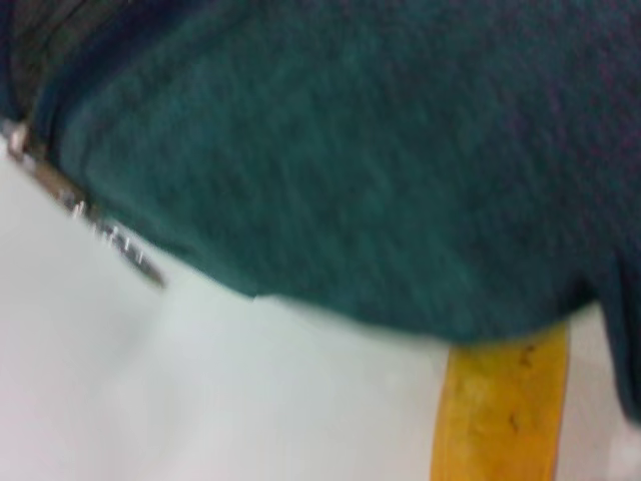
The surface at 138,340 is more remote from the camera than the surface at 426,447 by 3.8 cm.
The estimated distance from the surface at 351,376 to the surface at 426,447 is 3.7 cm.
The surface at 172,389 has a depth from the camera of 24.8 cm.
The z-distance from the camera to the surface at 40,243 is 28.0 cm.
